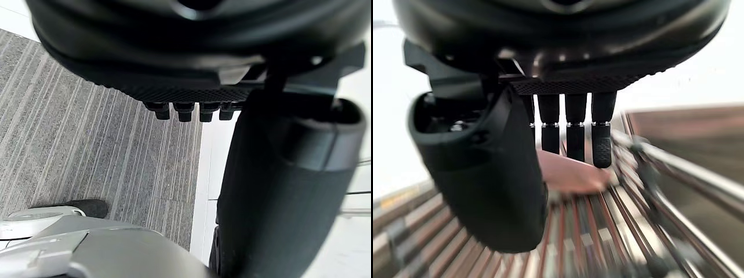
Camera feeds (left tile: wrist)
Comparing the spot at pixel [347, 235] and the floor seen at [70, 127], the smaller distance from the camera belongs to the spot at pixel [347, 235].
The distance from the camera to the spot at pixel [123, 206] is 0.554m.
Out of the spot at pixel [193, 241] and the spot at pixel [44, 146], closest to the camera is the spot at pixel [44, 146].
